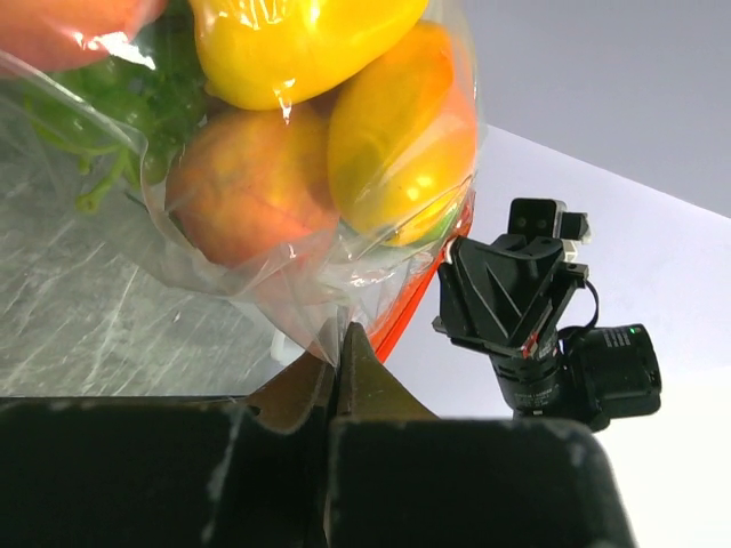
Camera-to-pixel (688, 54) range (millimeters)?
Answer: 648 millimeters
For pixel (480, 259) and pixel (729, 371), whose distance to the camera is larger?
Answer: Pixel (729, 371)
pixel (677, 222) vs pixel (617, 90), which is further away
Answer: Pixel (677, 222)
